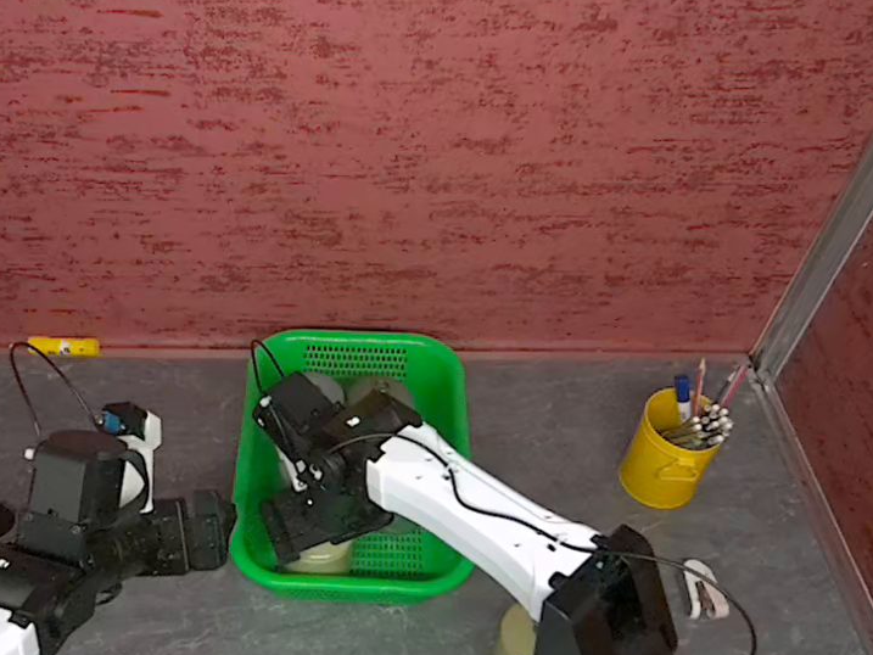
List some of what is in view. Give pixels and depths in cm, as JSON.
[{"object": "bundle of pencils", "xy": [701, 423], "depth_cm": 94.1}]
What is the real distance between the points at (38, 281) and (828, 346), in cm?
104.6
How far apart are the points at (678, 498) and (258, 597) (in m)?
0.53
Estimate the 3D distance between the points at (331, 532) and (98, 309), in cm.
54.6
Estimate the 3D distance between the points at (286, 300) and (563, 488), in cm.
44.0
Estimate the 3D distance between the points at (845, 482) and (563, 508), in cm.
36.8
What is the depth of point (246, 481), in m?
0.98
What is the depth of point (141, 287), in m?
1.17
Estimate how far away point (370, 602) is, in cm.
99.3
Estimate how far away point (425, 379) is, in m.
1.10
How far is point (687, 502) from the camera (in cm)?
108.5
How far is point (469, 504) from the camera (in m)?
0.64
